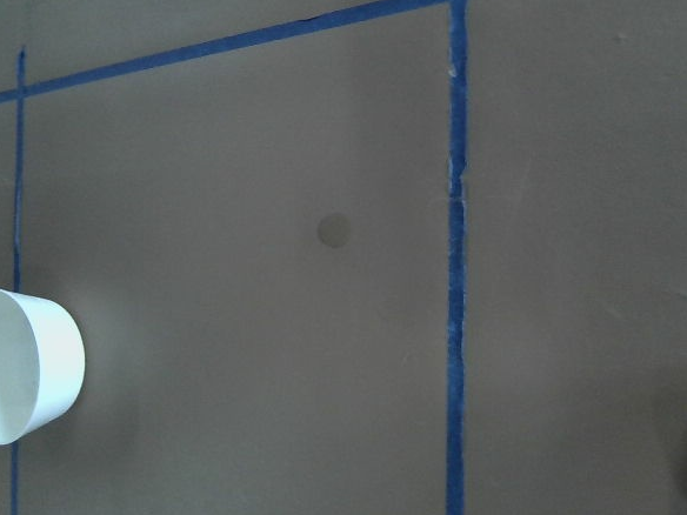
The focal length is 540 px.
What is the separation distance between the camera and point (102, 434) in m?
0.431

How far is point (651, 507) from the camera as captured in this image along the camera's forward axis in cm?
25.3

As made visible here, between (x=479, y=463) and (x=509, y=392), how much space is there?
43 millimetres

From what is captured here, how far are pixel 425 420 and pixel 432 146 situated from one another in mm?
155

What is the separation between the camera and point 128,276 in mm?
422

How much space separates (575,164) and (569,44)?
0.202ft

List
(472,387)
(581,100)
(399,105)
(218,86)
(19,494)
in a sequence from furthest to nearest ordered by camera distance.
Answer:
1. (19,494)
2. (218,86)
3. (399,105)
4. (472,387)
5. (581,100)

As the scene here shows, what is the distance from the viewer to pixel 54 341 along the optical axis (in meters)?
0.422

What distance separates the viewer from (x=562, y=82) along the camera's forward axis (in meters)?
0.277

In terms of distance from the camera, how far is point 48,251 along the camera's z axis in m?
0.468

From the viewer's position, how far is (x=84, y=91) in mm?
451

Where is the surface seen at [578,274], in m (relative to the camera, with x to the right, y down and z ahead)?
(0.118, 0.009, 0.271)

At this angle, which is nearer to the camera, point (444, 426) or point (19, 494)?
point (444, 426)

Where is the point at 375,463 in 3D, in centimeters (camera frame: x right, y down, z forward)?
(1.9, 12.2, 32.0)

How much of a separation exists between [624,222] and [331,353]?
17.9 cm

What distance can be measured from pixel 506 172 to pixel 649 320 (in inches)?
3.98

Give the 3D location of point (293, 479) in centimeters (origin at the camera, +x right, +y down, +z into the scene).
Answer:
(-3.2, 14.2, 34.7)

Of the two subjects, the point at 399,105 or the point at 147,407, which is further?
the point at 147,407

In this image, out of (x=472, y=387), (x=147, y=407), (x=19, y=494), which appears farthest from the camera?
(x=19, y=494)

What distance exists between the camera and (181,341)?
15.52 inches

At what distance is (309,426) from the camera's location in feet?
1.123

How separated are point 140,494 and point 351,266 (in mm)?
247

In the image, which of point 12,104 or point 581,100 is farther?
point 12,104
